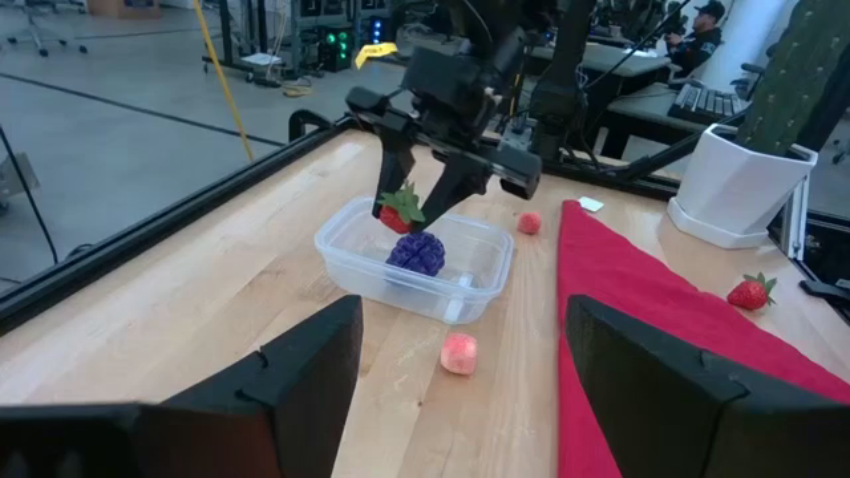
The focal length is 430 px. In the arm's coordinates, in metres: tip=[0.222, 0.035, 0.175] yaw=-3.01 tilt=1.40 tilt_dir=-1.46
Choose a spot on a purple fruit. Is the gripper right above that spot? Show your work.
Purple fruit: pixel (417, 254)
Going straight down, the gripper lands: below the image
Gap right in the image ≈ -0.001 m
Gap up in the image ≈ 0.255 m
Image right, in the arm's axes = (cos(yaw), sin(yaw)) = (cos(-3.01), sin(-3.01)) = (-0.991, -0.131)
Image up, in the arm's axes = (-sin(yaw), cos(yaw)) = (0.131, -0.991)
Move = gap right × image right + gap up × image up = -0.001 × (-0.991, -0.131) + 0.255 × (0.131, -0.991) = (0.034, -0.253) m
New position = tip + move = (0.222, 0.035) + (0.034, -0.253) = (0.256, -0.218) m
Length of the move = √(0.034² + (-0.253)²) = 0.255 m
Lined up (within 0.02 m)? 0.255 ≥ 0.02, so no
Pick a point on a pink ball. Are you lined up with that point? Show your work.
Pink ball: pixel (458, 353)
Going straight down, the gripper lands: below the image
Gap right in the image ≈ 0.036 m
Gap up in the image ≈ 0.155 m
Image right, in the arm's axes = (cos(yaw), sin(yaw)) = (cos(-3.01), sin(-3.01)) = (-0.991, -0.131)
Image up, in the arm's axes = (-sin(yaw), cos(yaw)) = (0.131, -0.991)
Move = gap right × image right + gap up × image up = 0.036 × (-0.991, -0.131) + 0.155 × (0.131, -0.991) = (-0.015, -0.158) m
New position = tip + move = (0.222, 0.035) + (-0.015, -0.158) = (0.207, -0.123) m
Length of the move = √((-0.015)² + (-0.158)²) = 0.159 m
Lined up (within 0.02 m)? 0.159 ≥ 0.02, so no
